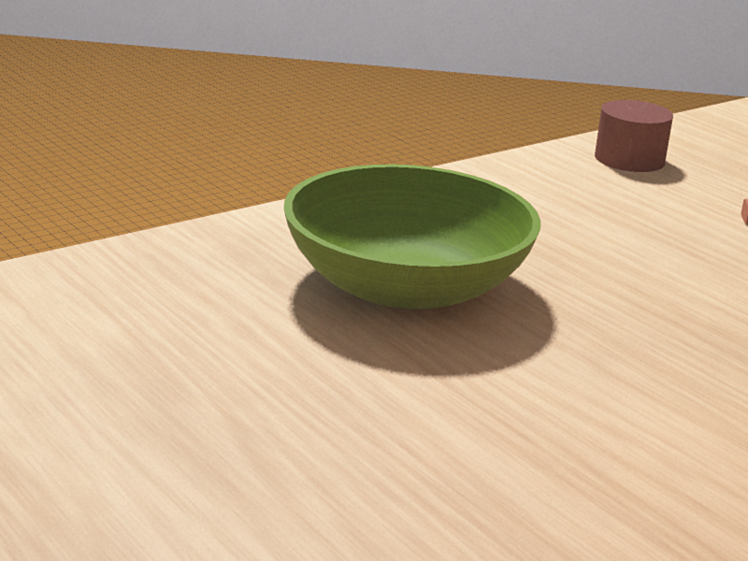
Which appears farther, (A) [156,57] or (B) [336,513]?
(A) [156,57]

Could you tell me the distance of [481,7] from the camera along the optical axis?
10.968 feet

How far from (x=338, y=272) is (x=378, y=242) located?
63 mm

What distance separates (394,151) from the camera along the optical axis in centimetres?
284.8

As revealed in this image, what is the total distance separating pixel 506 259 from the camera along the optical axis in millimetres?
450

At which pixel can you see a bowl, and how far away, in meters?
[410,232], 0.517 meters

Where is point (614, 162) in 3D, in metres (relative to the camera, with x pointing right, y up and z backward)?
(0.114, 0.056, -0.618)

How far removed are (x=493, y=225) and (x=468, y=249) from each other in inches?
0.52

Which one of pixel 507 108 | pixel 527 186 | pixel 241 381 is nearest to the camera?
pixel 241 381

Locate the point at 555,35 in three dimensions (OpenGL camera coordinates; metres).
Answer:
(0.470, 0.632, -3.361)

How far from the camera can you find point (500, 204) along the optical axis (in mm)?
504

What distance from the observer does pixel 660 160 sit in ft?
2.03

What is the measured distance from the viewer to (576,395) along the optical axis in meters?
0.42

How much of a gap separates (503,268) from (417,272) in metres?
0.03

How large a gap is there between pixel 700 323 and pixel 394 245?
121mm

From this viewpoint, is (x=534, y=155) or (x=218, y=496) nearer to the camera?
(x=218, y=496)

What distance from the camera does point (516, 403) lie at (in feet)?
1.37

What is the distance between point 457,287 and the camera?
17.62 inches
